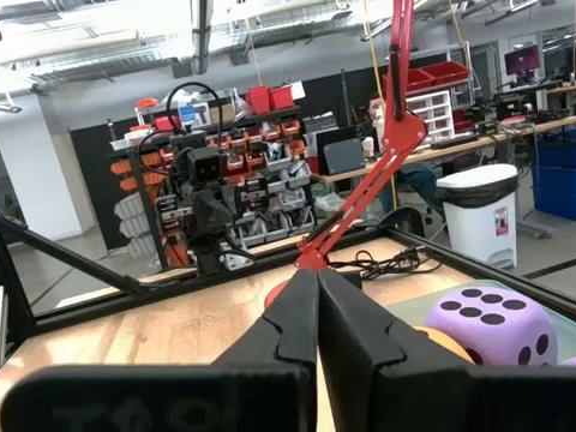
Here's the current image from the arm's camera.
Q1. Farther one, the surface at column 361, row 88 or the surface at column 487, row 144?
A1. the surface at column 361, row 88

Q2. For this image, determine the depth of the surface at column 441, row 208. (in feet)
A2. approximately 7.6 feet

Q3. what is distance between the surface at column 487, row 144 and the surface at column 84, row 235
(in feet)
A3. approximately 14.6 feet

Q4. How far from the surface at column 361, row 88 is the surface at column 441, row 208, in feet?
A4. approximately 9.1 feet

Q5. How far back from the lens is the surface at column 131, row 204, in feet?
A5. approximately 8.3 feet

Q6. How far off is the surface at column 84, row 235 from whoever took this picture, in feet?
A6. approximately 15.5 feet

